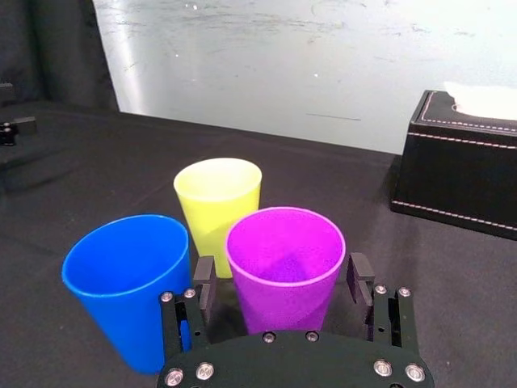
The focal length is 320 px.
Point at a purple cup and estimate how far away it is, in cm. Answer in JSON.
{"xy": [286, 250], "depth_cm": 20.8}
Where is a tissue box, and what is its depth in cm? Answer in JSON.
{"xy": [456, 179], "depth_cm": 28.1}
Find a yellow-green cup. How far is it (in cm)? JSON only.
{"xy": [218, 190], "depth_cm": 26.7}
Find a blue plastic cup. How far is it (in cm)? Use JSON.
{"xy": [132, 259], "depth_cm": 20.4}
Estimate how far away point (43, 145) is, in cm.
51.8
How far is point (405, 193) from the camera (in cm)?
31.1
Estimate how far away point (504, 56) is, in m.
0.53
